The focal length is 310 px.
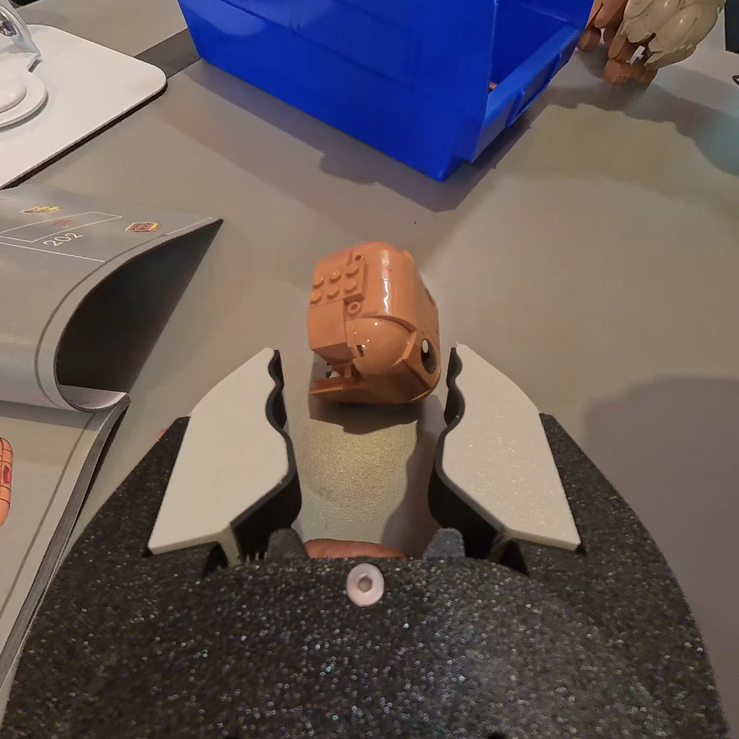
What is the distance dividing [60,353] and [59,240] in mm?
57

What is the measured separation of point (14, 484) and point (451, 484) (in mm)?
176

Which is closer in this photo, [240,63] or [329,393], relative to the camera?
[329,393]

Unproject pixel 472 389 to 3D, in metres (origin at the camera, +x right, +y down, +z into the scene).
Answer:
(0.032, 0.006, 0.099)

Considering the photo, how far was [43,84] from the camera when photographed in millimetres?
242

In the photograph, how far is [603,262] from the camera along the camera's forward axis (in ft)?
0.736

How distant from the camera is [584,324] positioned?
20.0 cm

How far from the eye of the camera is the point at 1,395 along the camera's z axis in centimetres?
12.4

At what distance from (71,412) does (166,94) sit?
28.3 centimetres

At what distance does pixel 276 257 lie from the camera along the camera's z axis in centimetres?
20.3

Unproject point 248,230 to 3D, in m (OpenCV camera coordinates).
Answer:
(-0.081, -0.093, 0.210)

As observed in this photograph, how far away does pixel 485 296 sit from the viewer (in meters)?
0.203

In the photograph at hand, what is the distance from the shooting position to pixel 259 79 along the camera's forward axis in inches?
10.70

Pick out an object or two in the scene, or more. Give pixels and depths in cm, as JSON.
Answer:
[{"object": "open manual", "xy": [67, 288], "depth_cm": 12.2}, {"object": "blue bin", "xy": [358, 69], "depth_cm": 21.4}, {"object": "grey tabletop", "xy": [561, 280], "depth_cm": 21.4}, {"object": "tan lego build", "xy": [372, 320], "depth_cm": 11.4}]

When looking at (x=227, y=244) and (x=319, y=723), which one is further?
(x=227, y=244)

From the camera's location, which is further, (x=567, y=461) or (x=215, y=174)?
(x=215, y=174)

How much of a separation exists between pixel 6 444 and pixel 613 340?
0.318m

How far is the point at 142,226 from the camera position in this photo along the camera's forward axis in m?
0.174
